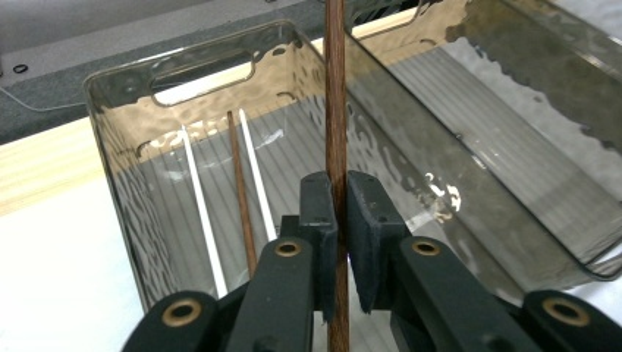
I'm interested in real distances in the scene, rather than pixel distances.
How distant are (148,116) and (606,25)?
0.507m

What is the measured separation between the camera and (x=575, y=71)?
0.826 ft

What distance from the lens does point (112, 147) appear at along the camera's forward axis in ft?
0.638

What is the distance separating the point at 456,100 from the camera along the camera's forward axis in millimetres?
317

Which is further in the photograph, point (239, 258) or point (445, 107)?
point (445, 107)

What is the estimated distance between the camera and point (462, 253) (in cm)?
17.0

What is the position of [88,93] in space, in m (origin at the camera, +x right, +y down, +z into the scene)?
(-0.143, -0.054, 0.203)

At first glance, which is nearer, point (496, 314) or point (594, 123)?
point (496, 314)

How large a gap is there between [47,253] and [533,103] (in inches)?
16.36

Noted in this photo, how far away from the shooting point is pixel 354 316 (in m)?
0.205

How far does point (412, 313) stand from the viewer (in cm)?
6.6

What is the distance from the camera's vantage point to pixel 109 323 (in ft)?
0.655

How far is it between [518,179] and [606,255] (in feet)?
0.276

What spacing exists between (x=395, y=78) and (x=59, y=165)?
290 millimetres

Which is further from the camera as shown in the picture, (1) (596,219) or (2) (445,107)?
(2) (445,107)

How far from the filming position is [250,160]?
0.265 meters

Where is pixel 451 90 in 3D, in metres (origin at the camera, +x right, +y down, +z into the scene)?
(0.143, -0.088, 0.324)

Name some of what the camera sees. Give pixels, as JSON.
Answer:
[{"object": "brown wooden chopstick", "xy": [336, 110]}]
